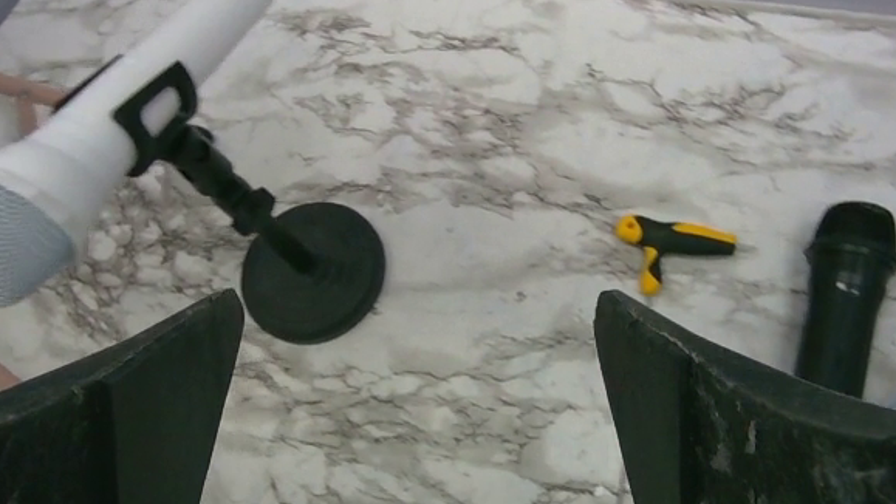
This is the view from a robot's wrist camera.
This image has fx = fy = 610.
Q1. Going to the white microphone at (19, 211) and then back again, does the gripper move leftward first, in the camera's view?
A1. Yes

Q2. If this shot were printed on clear film and looked at from the back, would the white microphone at (19, 211) appear on the right or left of the black microphone at (854, 260)?
A2. Right

